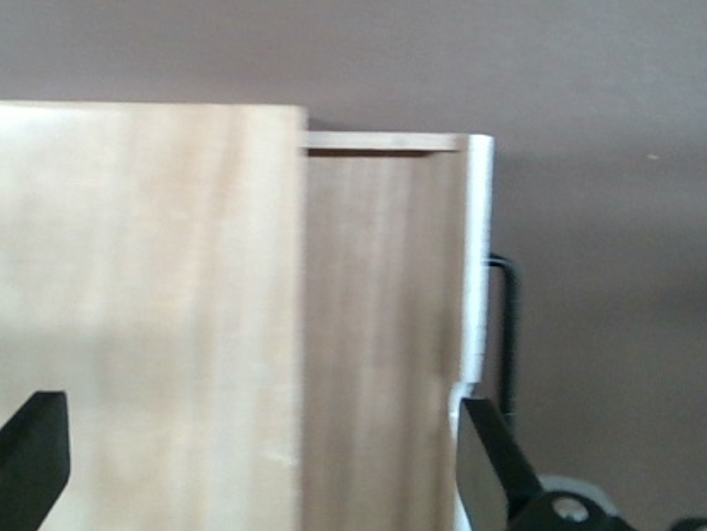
jaw tips to the box near (43, 316) forward along the approach axis:
172 mm
the handle near (508, 316) distance along gripper axis:
395 mm
the box near (43, 316) offset left or right of the gripper:
124 mm left
sideways alignment to the handle near (508, 316):
182 mm right
